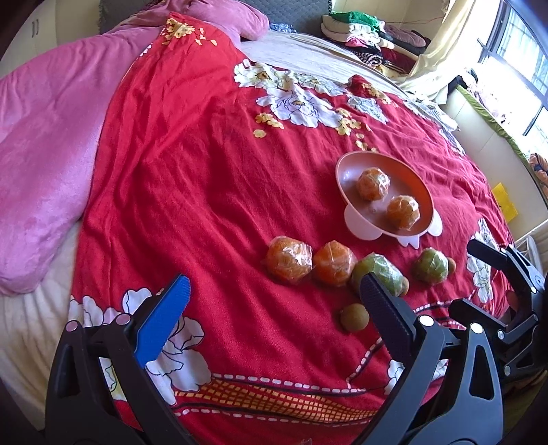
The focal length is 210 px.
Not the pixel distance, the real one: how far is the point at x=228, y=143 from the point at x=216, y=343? The distance is about 21.8 cm.
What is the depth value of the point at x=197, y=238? 17.4 cm.
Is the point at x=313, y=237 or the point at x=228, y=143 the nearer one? Closer: the point at x=313, y=237
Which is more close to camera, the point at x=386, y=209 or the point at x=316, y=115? That would be the point at x=386, y=209.
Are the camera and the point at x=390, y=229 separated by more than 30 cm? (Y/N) N.
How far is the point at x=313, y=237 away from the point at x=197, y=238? Roughly 11.1 cm.
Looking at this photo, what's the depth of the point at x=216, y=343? It's 13.0 cm away.
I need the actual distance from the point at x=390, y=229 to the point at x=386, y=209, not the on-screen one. I get 3.2 cm.
